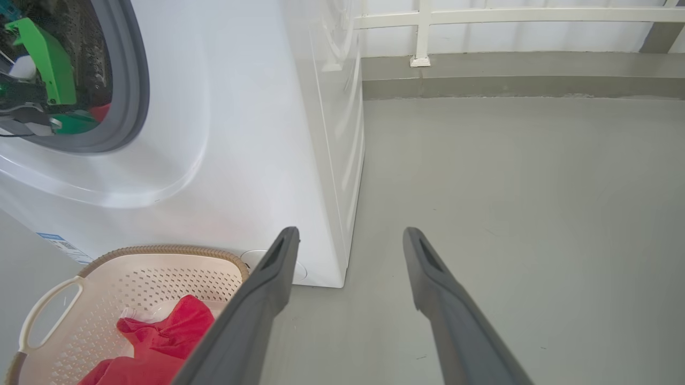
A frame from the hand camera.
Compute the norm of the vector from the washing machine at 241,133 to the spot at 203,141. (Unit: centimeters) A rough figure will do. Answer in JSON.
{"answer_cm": 5}
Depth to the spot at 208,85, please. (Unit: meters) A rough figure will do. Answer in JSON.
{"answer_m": 0.20}
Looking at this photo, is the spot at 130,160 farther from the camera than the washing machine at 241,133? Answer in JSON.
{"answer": true}
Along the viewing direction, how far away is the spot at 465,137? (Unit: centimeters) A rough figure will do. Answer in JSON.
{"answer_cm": 70}
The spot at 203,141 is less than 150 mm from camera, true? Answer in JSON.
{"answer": false}
